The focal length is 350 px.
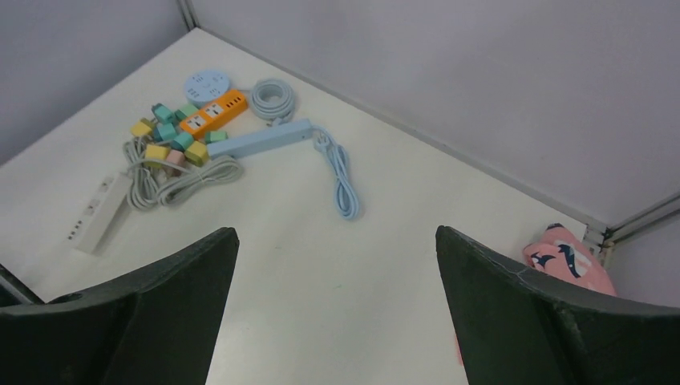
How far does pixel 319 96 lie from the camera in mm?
866

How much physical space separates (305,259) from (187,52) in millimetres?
663

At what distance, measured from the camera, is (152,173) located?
27.98 inches

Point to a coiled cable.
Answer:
(273, 98)

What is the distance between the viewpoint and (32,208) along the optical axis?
2.248 ft

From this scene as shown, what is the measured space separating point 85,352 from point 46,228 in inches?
31.50

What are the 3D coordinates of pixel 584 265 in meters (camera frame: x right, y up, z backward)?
(0.401, -0.117, -0.559)

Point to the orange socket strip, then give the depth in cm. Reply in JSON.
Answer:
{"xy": [212, 112], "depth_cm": 78.3}

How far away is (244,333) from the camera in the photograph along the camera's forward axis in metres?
0.59

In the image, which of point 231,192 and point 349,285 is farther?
point 231,192

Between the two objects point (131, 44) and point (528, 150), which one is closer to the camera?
point (528, 150)

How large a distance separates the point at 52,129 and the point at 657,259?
1251 mm

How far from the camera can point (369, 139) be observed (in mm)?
806

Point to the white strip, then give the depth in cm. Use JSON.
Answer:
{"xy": [95, 212], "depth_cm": 63.0}

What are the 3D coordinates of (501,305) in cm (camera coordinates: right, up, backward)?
(4.3, -2.9, -9.0)

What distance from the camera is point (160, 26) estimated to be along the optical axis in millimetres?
928

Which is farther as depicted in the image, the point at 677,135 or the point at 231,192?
the point at 231,192

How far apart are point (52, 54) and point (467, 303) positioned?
0.97 meters

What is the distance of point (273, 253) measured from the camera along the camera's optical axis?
0.66m

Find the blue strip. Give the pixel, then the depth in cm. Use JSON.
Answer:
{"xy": [261, 140], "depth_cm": 74.5}

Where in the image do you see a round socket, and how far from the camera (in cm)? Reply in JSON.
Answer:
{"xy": [207, 83], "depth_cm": 82.9}

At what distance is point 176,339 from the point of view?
0.311 feet
